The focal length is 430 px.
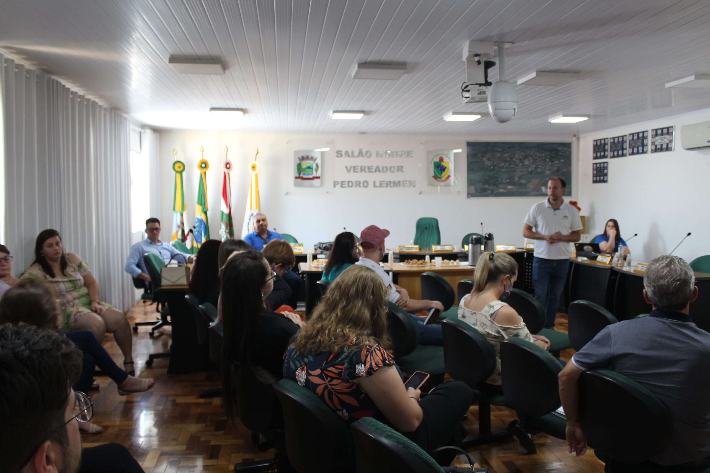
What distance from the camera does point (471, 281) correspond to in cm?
331

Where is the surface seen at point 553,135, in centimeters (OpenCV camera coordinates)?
(404, -206, 876)

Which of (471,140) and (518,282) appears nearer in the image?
(518,282)

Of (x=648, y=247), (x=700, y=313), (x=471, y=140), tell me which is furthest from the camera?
(x=471, y=140)

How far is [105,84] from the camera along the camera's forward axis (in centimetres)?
479

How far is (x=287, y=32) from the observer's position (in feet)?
11.0

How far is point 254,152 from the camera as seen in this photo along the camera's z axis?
8.29 meters

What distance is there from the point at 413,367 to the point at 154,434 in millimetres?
1637

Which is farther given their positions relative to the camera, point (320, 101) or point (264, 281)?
point (320, 101)

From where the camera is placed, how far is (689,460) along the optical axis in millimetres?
1467

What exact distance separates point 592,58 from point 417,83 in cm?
172

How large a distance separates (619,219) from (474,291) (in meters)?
7.04

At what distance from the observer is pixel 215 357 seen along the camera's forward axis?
2613mm

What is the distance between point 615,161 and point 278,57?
690cm

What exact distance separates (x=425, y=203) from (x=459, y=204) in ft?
2.30

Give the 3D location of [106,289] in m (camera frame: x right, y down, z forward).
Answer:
(-3.19, 0.68, 5.54)

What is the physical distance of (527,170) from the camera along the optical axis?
8.88 m

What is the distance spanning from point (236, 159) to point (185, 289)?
511 centimetres

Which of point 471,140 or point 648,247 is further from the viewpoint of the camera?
point 471,140

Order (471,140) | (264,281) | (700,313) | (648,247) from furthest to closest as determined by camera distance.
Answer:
(471,140) > (648,247) > (700,313) > (264,281)

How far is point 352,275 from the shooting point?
1703mm

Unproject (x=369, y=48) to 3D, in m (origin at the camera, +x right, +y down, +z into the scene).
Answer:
(0.13, -1.62, 3.71)

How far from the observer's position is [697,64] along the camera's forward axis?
14.0 feet
